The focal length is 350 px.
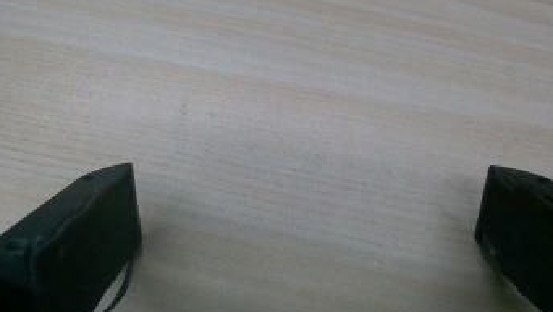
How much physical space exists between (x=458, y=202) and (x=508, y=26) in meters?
0.088

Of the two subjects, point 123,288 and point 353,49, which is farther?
point 353,49

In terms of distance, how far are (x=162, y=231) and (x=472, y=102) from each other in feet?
0.391

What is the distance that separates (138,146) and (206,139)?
0.079 ft

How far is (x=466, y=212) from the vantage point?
4.40 inches

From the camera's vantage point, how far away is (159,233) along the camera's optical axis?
0.110 meters

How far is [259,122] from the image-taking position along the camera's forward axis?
12.8 cm

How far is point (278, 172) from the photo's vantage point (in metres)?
0.119

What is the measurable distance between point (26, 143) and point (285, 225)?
0.097 metres

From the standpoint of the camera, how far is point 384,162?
120 mm

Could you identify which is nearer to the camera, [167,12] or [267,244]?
[267,244]

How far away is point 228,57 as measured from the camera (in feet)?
0.465

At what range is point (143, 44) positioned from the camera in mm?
145

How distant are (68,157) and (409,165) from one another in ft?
0.386

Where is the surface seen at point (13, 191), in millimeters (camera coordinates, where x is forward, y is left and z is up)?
(116, 88, -12)

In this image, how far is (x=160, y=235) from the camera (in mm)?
110

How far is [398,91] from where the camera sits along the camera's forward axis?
0.133m

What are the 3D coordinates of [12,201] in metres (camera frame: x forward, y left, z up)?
(0.114, 0.087, -0.015)

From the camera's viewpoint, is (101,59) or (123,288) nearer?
(123,288)

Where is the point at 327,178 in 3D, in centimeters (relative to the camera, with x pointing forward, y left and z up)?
(11.8, -1.7, -0.8)

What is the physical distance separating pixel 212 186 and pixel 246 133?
0.075ft
